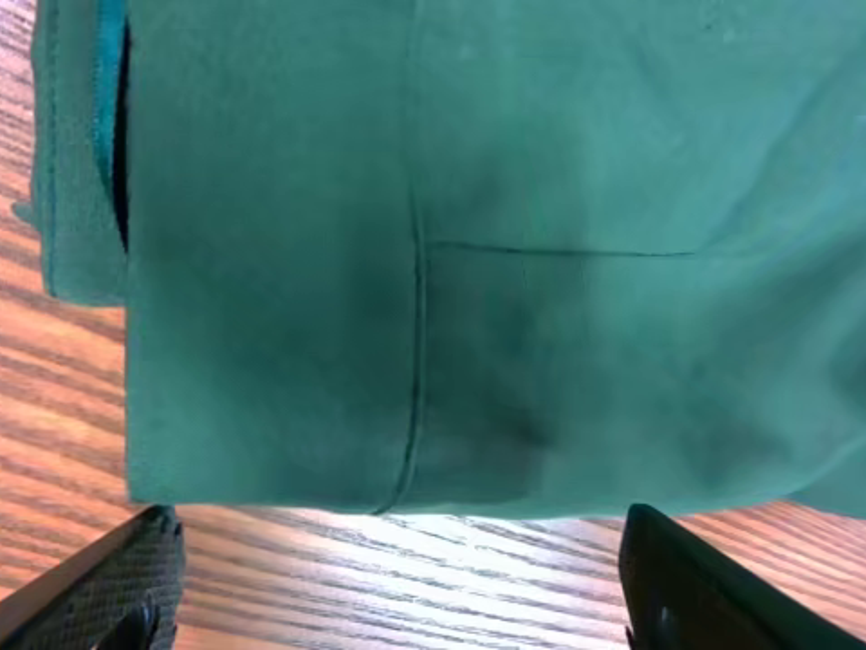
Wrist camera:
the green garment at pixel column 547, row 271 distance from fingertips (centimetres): 7
